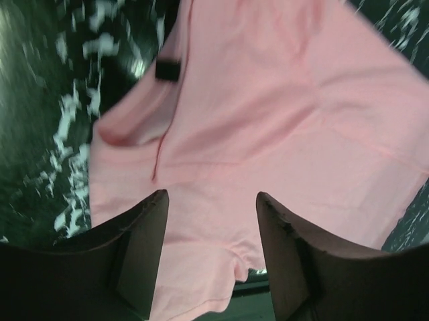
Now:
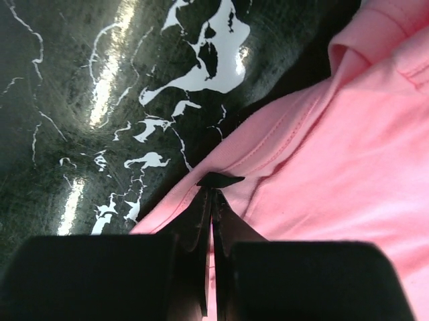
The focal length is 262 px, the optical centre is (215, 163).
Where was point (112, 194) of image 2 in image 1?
[75, 83]
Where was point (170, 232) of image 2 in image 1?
on the gripper
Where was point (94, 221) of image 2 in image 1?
[60, 116]
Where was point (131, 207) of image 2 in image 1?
[92, 96]
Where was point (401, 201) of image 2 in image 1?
[283, 67]
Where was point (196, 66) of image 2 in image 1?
out of view
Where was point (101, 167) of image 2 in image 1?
[63, 54]
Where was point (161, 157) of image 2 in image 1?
[113, 41]
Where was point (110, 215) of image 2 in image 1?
[74, 108]
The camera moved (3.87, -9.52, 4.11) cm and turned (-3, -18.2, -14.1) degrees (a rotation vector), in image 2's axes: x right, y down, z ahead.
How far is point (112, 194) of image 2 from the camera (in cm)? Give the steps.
Match in image 1: (75, 83)
Lens distortion: small
Without the rotation = (75, 83) rotated by (3, 18.2, 14.1) degrees = (189, 56)
Disparity in y = 56 - 194 = -138 px
Pixels from centre = 56 - 163 = -107 px
Depth = (focal length * move down - pixels from centre * move ahead) / disparity = (262 * (-9.52) - (-107) * 4.11) / (-138) = (-2494.24 - (-439.77)) / (-138) = -2054.47 / (-138) = 14.9 cm
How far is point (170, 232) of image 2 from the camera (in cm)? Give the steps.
Match in image 1: it moves with the camera, so can't triangulate
Estimated depth: about 8.5 cm
